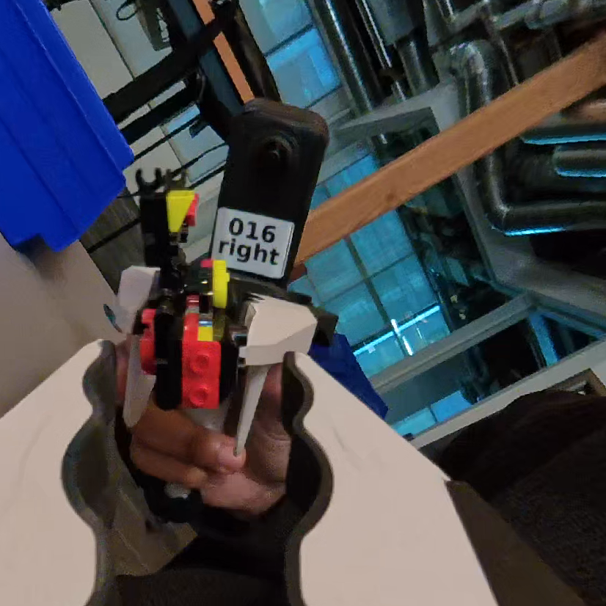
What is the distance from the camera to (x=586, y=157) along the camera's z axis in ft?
10.421

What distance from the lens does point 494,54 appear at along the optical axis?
4164 millimetres

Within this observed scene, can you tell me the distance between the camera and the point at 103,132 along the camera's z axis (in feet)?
1.973

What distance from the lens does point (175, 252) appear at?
0.508 feet

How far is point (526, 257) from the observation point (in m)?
4.535

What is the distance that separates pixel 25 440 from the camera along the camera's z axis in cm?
9.1

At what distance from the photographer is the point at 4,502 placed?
0.078 metres

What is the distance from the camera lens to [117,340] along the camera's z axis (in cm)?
55.6
